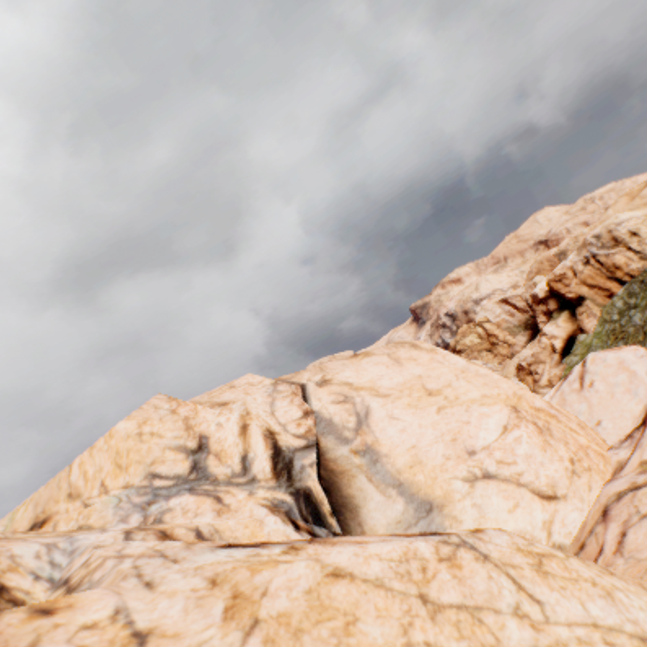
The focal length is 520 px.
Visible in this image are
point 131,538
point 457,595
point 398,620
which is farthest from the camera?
point 131,538

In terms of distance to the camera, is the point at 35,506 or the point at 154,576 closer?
the point at 154,576

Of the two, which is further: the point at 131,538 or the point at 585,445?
the point at 585,445

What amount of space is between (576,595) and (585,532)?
5.62 m

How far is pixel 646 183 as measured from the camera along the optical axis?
54795mm

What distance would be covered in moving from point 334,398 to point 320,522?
538 centimetres

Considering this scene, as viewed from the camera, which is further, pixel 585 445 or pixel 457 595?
pixel 585 445

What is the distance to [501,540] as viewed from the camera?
23.9 feet

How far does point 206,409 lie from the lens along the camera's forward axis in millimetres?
11652

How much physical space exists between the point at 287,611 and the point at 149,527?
14.1 feet

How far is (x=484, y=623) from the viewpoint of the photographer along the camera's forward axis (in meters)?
5.35

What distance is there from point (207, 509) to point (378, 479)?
4.61 metres

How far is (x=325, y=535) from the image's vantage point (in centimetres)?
901

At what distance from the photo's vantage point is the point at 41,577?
636cm

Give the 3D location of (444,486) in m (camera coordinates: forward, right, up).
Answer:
(12.20, 2.93, -3.94)

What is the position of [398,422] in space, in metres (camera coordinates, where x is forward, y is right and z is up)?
(14.15, 2.11, -2.77)

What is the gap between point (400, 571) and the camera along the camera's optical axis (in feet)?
19.5

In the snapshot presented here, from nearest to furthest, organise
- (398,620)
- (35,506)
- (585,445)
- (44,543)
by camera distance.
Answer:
(398,620)
(44,543)
(35,506)
(585,445)

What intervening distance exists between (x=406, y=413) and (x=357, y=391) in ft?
5.36

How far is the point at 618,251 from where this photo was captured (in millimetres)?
47829

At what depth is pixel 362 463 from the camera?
12799mm

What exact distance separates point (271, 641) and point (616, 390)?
602 inches

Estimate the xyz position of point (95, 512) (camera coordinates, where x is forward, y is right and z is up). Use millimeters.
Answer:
(9218, -3947, -3323)
